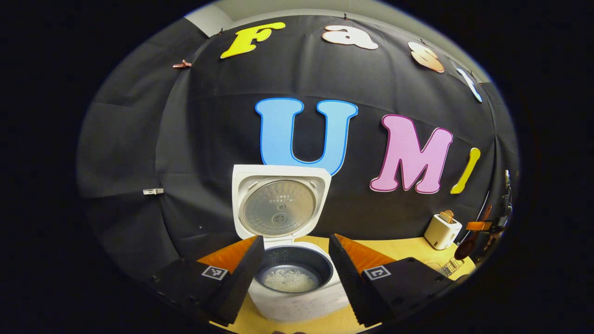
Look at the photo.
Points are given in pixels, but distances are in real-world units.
distance pixel (365, 89) to pixel (334, 152):
27 cm.
pixel (365, 89) depth value:
38 cm.
pixel (334, 152) z distance from camera:
46 cm.
